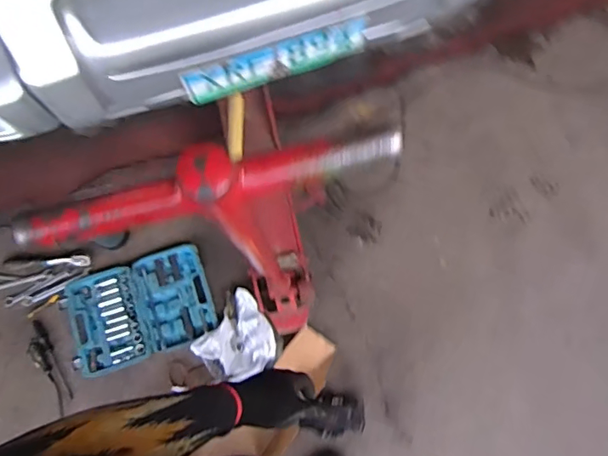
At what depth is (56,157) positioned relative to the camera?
1620 millimetres

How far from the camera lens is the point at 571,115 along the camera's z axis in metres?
1.552

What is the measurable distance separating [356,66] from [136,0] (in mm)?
952

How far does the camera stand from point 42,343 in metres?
1.434

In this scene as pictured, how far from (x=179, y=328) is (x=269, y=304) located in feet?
0.920

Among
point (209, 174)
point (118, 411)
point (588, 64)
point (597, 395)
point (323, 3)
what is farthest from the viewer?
point (588, 64)

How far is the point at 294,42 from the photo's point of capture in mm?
1020

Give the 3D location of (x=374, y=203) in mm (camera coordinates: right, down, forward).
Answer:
(214, -73, 1535)

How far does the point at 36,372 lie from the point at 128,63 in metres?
0.964

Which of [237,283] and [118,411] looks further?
[237,283]

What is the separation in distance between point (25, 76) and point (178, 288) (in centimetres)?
73.3

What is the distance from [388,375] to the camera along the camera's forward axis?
1408mm

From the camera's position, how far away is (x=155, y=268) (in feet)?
4.895

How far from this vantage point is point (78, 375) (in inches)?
54.84

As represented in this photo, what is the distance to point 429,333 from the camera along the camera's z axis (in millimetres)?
1427

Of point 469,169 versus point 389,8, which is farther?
point 469,169

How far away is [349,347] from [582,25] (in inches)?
50.96

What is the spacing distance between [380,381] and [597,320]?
64.3 cm

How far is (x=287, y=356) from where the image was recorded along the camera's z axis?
1.371 metres

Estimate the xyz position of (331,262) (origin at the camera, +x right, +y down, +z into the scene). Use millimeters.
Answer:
(81, 102, 1500)

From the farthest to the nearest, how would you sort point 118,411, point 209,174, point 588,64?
point 588,64
point 118,411
point 209,174

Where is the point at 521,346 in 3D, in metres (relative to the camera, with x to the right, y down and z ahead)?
(0.613, 0.334, 1.415)
